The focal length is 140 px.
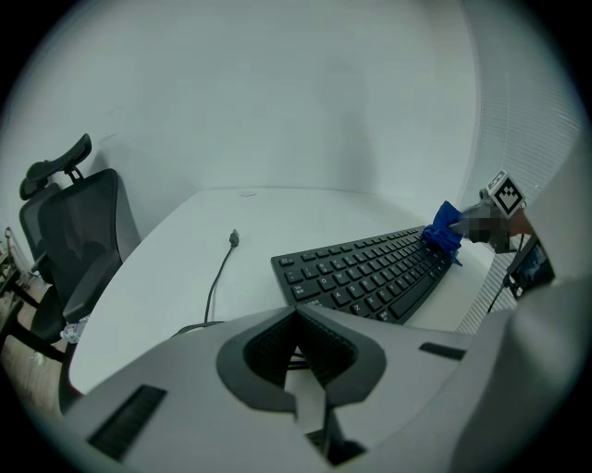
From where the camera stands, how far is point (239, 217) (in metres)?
0.293

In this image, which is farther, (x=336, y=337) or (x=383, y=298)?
(x=383, y=298)

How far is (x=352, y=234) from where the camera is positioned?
26.6cm

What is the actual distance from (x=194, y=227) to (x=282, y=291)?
0.232 metres

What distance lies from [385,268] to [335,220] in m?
0.176

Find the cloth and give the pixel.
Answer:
[447, 231]

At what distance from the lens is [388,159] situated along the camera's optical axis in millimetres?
561

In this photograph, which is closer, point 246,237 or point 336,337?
point 336,337

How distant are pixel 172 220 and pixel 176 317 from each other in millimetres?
265

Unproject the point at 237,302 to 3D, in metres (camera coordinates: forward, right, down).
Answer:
(0.132, -0.062, 0.069)

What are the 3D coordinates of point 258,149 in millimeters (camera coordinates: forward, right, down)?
(446, -138, -314)

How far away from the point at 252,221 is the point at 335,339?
10.29 inches

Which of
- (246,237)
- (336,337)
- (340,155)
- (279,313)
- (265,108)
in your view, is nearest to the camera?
(336,337)

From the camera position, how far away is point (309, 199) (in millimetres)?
439

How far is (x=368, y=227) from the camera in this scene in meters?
0.298

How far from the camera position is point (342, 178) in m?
0.574

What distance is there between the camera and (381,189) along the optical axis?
2.105 feet

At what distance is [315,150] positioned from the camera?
1.610 ft

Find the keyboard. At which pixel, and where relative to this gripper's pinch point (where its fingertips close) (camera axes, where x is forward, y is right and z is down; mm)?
(370, 272), offset (38, 77, -11)
